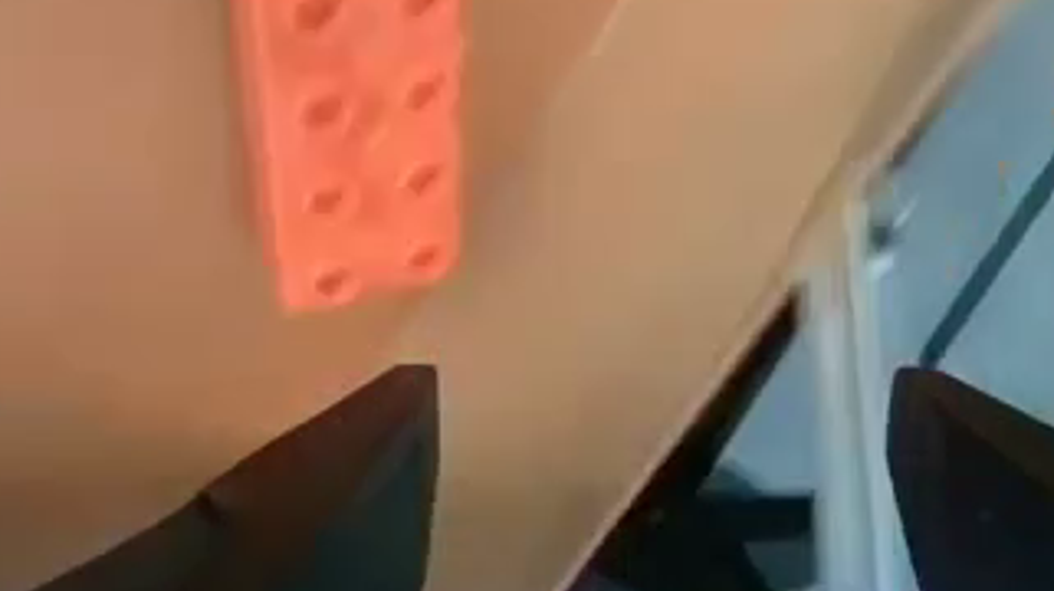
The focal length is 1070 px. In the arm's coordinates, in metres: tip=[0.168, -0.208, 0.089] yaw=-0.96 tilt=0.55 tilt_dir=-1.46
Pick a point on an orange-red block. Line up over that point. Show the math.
Orange-red block: at (346, 103)
Where the gripper would land: (391, 82)
Offset right in the image ≈ -0.008 m
Offset up in the image ≈ -0.002 m
Image right, in the arm's axes = (cos(yaw), sin(yaw)) = (cos(-0.96), sin(-0.96)) = (0.574, -0.819)
Image up, in the arm's axes = (-sin(yaw), cos(yaw)) = (0.819, 0.574)
Move = offset right · image right + offset up · image up = -0.008 · (0.574, -0.819) + (-0.002) · (0.819, 0.574) = (-0.006, 0.005) m
New position = tip + move = (0.168, -0.208) + (-0.006, 0.005) = (0.162, -0.203) m
Distance to move = √((-0.006)² + 0.005²) = 0.008 m
Lined up to begin with (within 0.02 m)? 0.008 < 0.02, so yes
